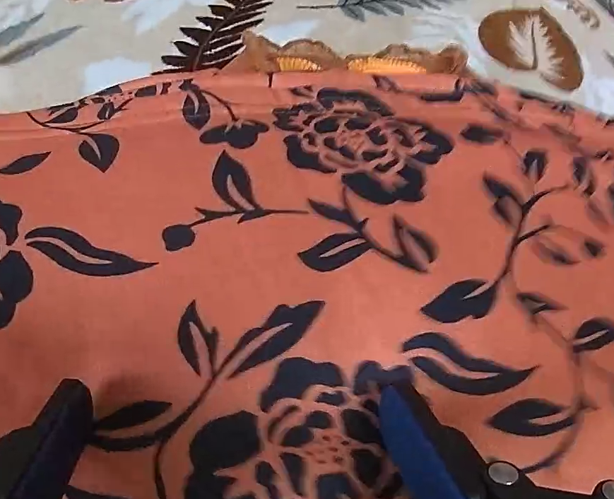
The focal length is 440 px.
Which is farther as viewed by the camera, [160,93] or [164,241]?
[160,93]

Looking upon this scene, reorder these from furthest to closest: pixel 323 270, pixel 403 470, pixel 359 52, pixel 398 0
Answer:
pixel 398 0
pixel 359 52
pixel 323 270
pixel 403 470

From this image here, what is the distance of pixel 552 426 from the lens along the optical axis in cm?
11.0

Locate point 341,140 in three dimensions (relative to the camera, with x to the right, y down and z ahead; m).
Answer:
(0.015, -0.046, 0.179)

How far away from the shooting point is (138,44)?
0.833ft

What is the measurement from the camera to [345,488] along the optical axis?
9.8cm

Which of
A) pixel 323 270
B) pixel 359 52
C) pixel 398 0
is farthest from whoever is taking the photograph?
pixel 398 0

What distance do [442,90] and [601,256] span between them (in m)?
0.119

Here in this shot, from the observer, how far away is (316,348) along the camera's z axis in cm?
12.3

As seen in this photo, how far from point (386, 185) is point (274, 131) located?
53 mm

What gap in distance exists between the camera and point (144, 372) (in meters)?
0.113

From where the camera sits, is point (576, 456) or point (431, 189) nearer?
point (576, 456)

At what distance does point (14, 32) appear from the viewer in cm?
26.6

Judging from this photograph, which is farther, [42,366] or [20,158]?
[20,158]

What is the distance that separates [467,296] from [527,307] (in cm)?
2.4

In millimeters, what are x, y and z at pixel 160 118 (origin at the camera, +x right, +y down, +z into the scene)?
(-64, -60, 183)

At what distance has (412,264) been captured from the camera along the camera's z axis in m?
0.144

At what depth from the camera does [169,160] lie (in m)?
0.166

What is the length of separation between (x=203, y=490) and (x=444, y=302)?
9.2 centimetres

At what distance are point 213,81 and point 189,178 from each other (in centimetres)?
7.2

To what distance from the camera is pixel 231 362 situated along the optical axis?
4.65 inches

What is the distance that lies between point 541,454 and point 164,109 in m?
0.201

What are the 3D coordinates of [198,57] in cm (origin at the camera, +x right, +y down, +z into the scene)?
(-6.4, -12.0, 24.6)
